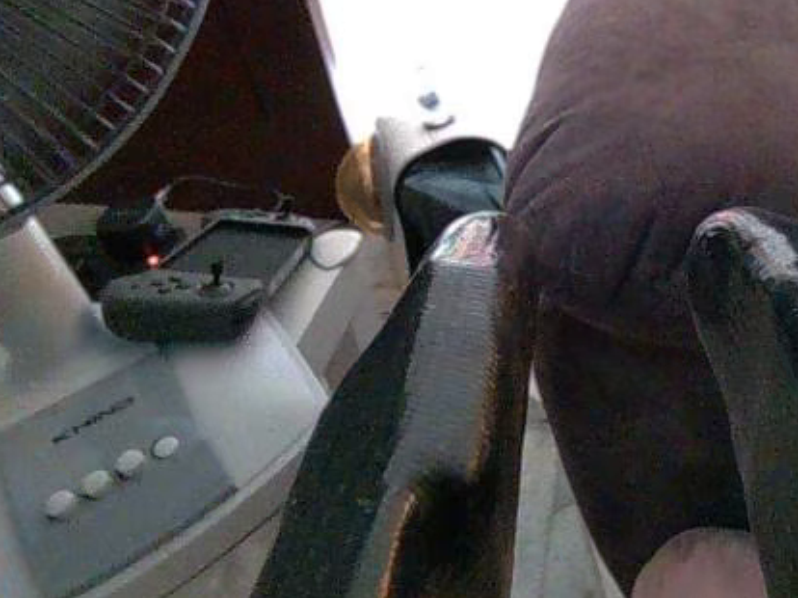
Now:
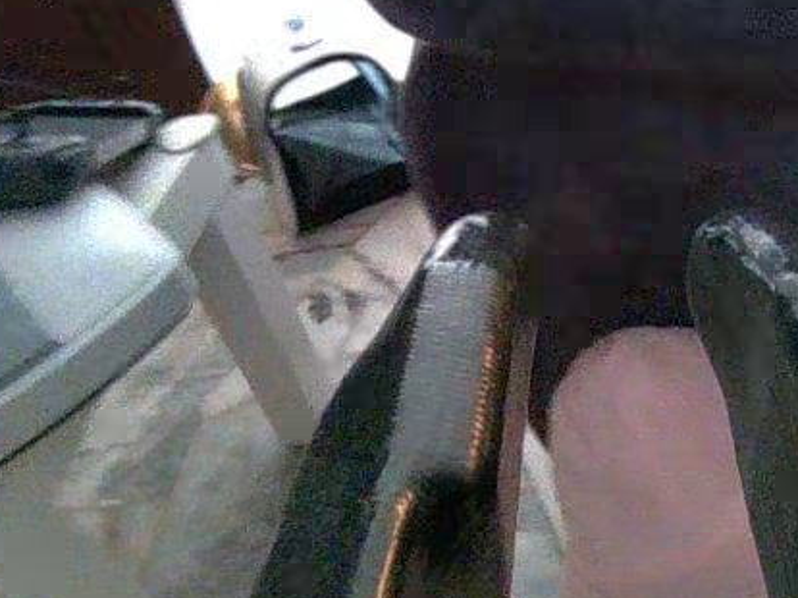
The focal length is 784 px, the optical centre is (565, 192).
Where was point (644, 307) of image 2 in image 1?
[729, 509]
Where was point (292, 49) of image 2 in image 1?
[424, 126]
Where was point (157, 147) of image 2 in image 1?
[310, 261]
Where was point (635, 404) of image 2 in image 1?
out of view
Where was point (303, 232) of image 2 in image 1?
hidden
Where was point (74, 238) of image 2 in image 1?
[250, 377]
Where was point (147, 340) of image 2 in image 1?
hidden
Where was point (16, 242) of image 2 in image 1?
[205, 376]
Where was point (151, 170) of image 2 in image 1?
[303, 286]
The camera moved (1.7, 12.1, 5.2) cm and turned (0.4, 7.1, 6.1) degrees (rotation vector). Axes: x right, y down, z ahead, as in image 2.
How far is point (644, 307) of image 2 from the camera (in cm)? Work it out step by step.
In image 1: (729, 509)
Lens distortion: small
With the camera's turn undone = (729, 509) rotated by (-0.4, -7.1, -6.1) degrees = (662, 495)
Parallax in y = 495 - 307 = 188 px
Pixels from centre = 495 - 192 = 303 px
Depth = (focal length × move down - pixels from centre × move ahead) / parallax = (784 × 12.1 - 303 × 5.2) / 188 = (9486.4 - 1575.6) / 188 = 7910.8 / 188 = 42.1 cm
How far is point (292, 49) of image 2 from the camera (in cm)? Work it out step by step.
In image 1: (424, 126)
Lens distortion: small
With the camera's turn undone = (424, 126) rotated by (-0.4, -7.1, -6.1) degrees = (315, 151)
Parallax in y = 151 - 49 = 102 px
Pixels from centre = 151 - 192 = -41 px
Depth = (focal length × move down - pixels from centre × move ahead) / parallax = (784 × 12.1 - (-41) × 5.2) / 102 = (9486.4 - (-213.2)) / 102 = 9699.6 / 102 = 95.1 cm
